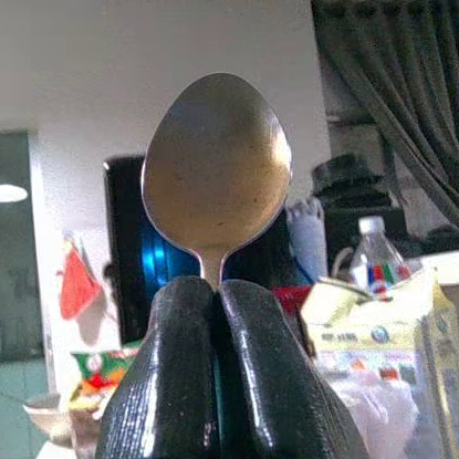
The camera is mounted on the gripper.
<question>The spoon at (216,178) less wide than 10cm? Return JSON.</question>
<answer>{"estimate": true}</answer>
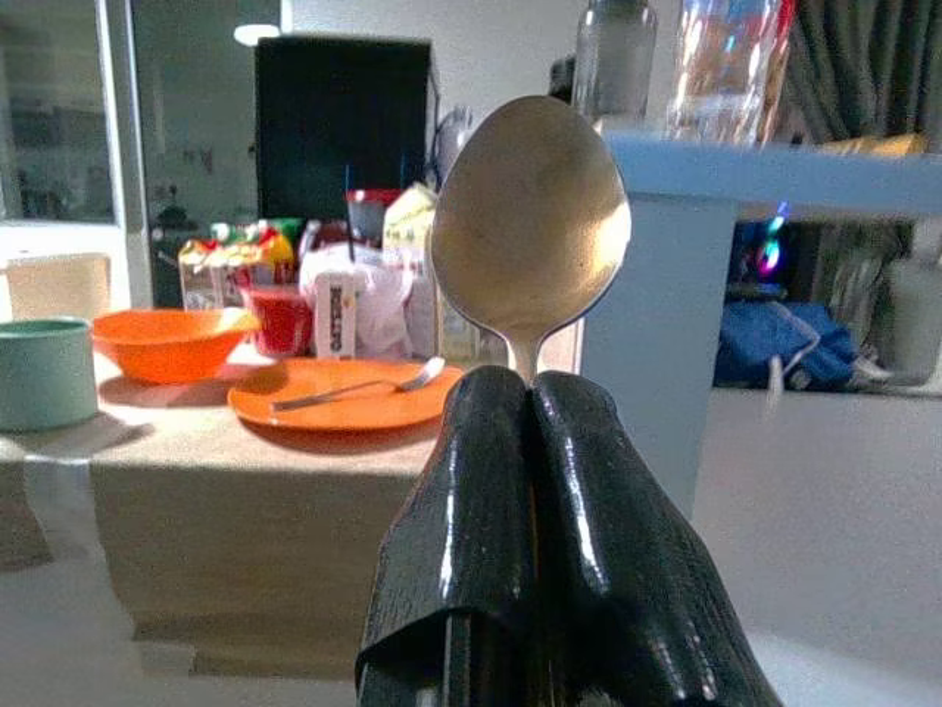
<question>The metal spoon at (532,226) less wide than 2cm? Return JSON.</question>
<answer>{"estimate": false}</answer>
